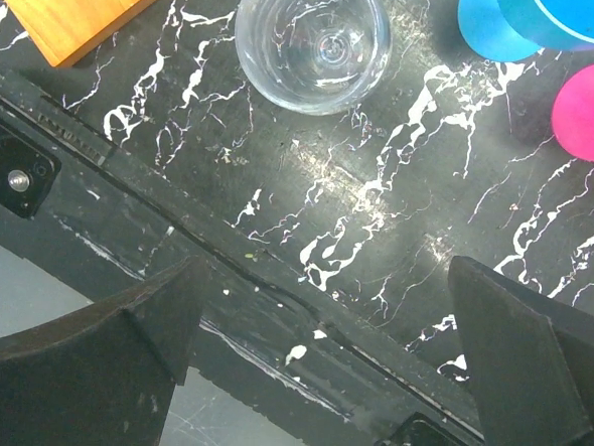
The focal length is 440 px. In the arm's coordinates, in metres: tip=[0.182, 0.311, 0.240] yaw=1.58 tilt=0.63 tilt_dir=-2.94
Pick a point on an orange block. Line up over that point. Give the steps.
Orange block: at (72, 0)
Where the gripper would land: (355, 163)
Offset right in the image ≈ -0.215 m
Offset up in the image ≈ 0.125 m
Image right, in the arm's axes = (cos(yaw), sin(yaw)) = (cos(1.58), sin(1.58)) = (-0.009, 1.000)
Image up, in the arm's axes = (-sin(yaw), cos(yaw)) = (-1.000, -0.009)
Move = offset right × image right + offset up × image up = -0.215 × (-0.009, 1.000) + 0.125 × (-1.000, -0.009) = (-0.123, -0.216) m
Goal = tip + move = (0.182, 0.311) + (-0.123, -0.216) = (0.059, 0.095) m
Length of the move = √((-0.123)² + (-0.216)²) = 0.249 m
Lined up before moving (within 0.02 m)? 0.249 ≥ 0.02, so no
